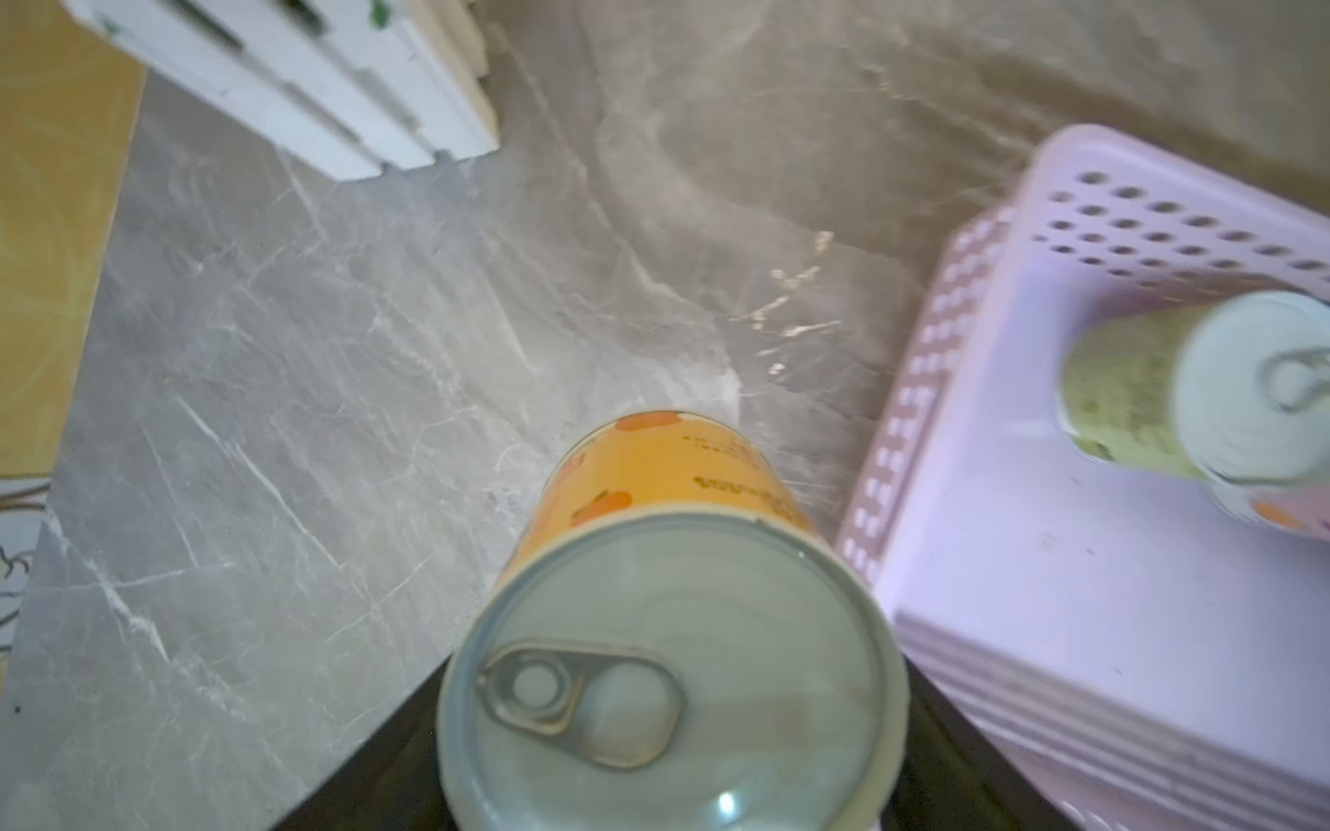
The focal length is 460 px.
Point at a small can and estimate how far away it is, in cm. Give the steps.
Location: (1193, 390)
Opposite edges: (1194, 306), (1194, 477)
Apparent span = 477 - 306 = 171 px
Actual span: about 6.6 cm
Depth = focal length * actual span / apparent span = 460 * 6.6 / 171 = 17.8 cm
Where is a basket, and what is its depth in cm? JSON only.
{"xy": [1119, 624], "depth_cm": 25.0}
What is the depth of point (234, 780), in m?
0.258
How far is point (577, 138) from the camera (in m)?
0.245
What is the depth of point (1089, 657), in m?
0.251
